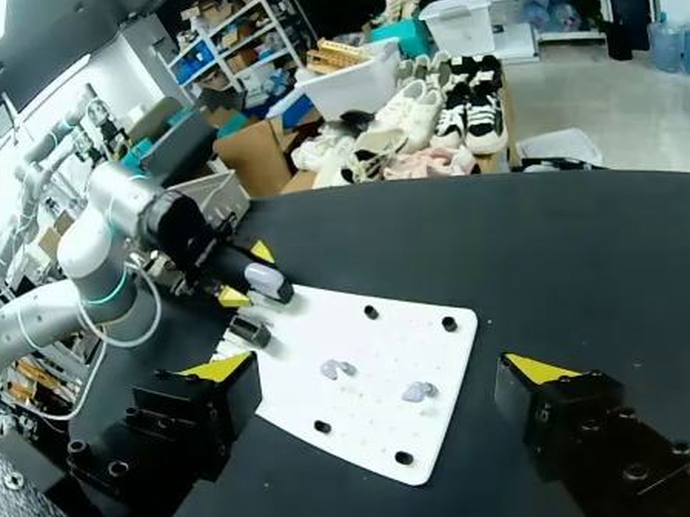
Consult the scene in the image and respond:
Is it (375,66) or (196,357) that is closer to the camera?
(196,357)

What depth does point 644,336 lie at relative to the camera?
17.4 cm

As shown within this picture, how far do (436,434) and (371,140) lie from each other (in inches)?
30.71

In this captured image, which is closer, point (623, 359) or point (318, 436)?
point (623, 359)

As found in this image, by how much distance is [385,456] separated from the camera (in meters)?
0.225

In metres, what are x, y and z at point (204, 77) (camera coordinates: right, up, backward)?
(-2.106, 2.540, -3.844)

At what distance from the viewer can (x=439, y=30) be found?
1.044 m

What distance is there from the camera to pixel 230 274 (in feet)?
1.244

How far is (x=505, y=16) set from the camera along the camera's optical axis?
2.045 m

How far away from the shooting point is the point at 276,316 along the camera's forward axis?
0.381 metres

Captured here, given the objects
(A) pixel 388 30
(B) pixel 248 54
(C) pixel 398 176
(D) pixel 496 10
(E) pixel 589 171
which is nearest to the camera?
(E) pixel 589 171

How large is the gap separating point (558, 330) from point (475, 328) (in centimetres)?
7.4

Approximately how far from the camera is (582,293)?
22.8 cm

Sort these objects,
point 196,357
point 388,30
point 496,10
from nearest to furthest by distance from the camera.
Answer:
point 196,357, point 388,30, point 496,10

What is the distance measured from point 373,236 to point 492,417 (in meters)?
0.255

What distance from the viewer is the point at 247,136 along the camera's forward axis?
1.615 metres

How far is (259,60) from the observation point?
330.5cm

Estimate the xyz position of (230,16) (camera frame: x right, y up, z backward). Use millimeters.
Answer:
(-1412, 2723, -2792)

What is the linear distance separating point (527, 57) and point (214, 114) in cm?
358.7

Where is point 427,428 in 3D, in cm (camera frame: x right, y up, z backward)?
(6.1, -13.5, -22.5)

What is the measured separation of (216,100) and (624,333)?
468.0 cm

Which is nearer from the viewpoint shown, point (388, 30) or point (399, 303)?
point (399, 303)

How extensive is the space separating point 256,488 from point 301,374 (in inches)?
5.32
